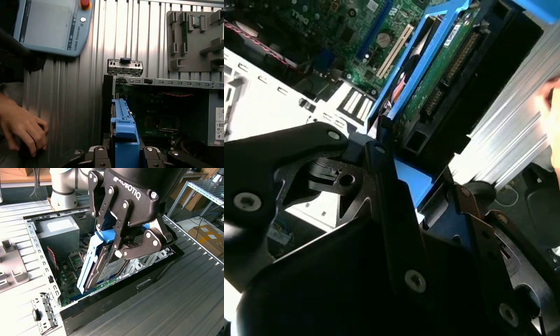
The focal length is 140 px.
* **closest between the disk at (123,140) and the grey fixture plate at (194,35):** the disk
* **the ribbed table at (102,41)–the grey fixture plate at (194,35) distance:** 33.1 centimeters
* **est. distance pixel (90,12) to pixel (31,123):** 38.9 centimeters
